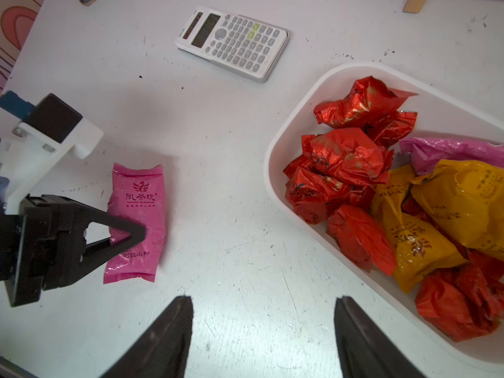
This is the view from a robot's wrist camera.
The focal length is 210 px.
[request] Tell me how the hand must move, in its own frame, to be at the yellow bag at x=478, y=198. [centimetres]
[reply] 15 cm to the right, 2 cm up and 7 cm forward.
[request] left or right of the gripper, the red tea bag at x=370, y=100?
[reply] Right.
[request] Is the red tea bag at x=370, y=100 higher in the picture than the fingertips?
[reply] Yes.
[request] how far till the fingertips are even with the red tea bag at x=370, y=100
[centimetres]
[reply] 14 cm.
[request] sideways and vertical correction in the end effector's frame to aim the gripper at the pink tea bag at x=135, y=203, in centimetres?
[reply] 17 cm to the left and 4 cm down.
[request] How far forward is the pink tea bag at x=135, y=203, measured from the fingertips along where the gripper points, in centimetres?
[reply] 16 cm.
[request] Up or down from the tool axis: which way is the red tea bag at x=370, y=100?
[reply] Up.
